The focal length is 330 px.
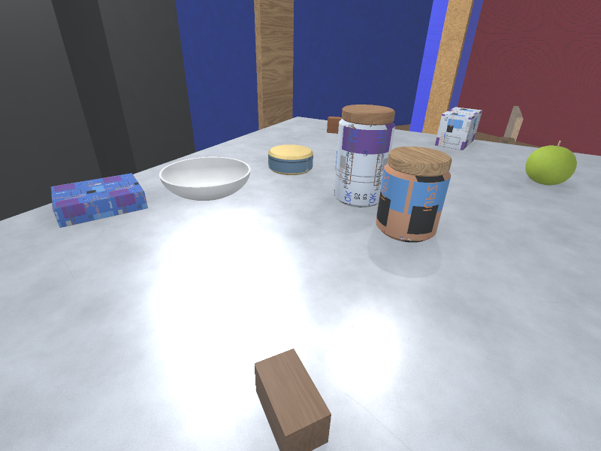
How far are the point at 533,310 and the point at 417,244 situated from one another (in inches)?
5.23

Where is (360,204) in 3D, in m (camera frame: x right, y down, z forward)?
(0.087, -0.031, 0.480)

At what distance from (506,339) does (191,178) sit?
478 millimetres

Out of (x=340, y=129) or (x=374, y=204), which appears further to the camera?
(x=374, y=204)

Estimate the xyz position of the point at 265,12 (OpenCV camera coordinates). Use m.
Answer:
(-0.233, -1.418, 2.187)

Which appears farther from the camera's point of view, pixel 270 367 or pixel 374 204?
pixel 374 204

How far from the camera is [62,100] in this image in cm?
110.0

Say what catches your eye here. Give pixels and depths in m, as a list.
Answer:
- box (97, 199): 0.428 m
- bowl (205, 177): 0.557 m
- can (290, 159): 0.581 m

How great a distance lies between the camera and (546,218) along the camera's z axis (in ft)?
1.55

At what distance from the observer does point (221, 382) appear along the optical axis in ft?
0.77

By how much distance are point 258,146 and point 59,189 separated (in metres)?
0.41

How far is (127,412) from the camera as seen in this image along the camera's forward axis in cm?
21.4

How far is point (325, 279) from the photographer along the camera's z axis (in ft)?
1.11

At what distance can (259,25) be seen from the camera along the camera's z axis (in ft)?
7.15

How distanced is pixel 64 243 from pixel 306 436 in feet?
1.17

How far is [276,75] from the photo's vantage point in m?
2.48

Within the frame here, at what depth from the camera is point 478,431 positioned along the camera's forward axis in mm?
209

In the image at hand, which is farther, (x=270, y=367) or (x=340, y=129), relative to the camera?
(x=340, y=129)
